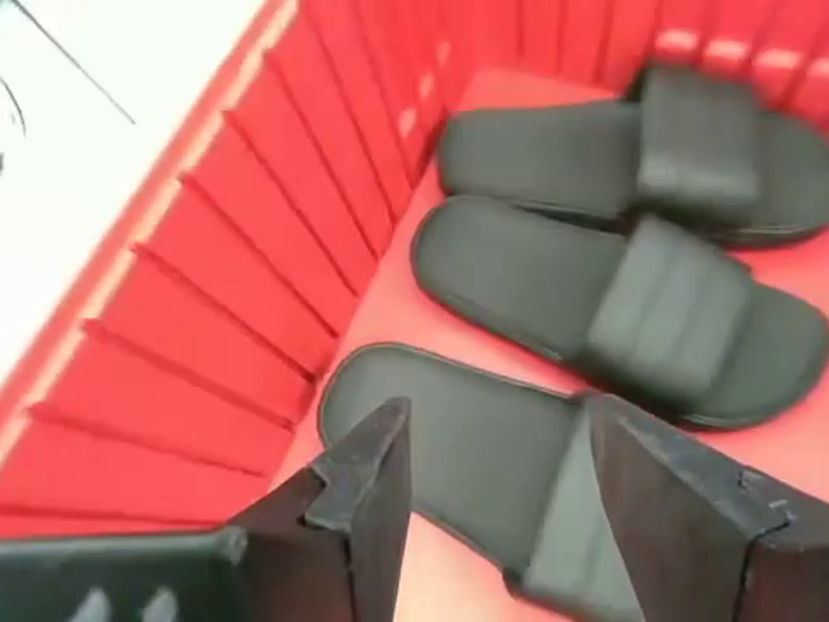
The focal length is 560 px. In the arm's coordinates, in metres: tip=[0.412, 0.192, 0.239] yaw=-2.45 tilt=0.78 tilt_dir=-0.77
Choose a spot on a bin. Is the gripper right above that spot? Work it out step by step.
Bin: at (149, 420)
Where the gripper would land: (514, 512)
Error right in the image ≈ -0.156 m
Error up in the image ≈ 0.032 m
Image right, in the arm's axes = (cos(yaw), sin(yaw)) = (cos(-2.45), sin(-2.45)) = (-0.770, -0.638)
Image up, in the arm's axes = (-sin(yaw), cos(yaw)) = (0.638, -0.770)
Move = error right · image right + error up · image up = -0.156 · (-0.770, -0.638) + 0.032 · (0.638, -0.770) = (0.141, 0.075) m
Goal = tip + move = (0.412, 0.192) + (0.141, 0.075) = (0.553, 0.267) m
Length of the move = √(0.141² + 0.075²) = 0.160 m
Lined up (within 0.02 m)? 0.160 ≥ 0.02, so no
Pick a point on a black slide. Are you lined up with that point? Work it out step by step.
Black slide: at (679, 152)
Where the gripper would land: (514, 512)
Error right in the image ≈ 0.105 m
Error up in the image ≈ 0.192 m
Image right, in the arm's axes = (cos(yaw), sin(yaw)) = (cos(-2.45), sin(-2.45)) = (-0.770, -0.638)
Image up, in the arm's axes = (-sin(yaw), cos(yaw)) = (0.638, -0.770)
Move = error right · image right + error up · image up = 0.105 · (-0.770, -0.638) + 0.192 · (0.638, -0.770) = (0.042, -0.215) m
Goal = tip + move = (0.412, 0.192) + (0.042, -0.215) = (0.454, -0.023) m
Length of the move = √(0.042² + (-0.215)²) = 0.219 m
Lined up (within 0.02 m)? 0.219 ≥ 0.02, so no
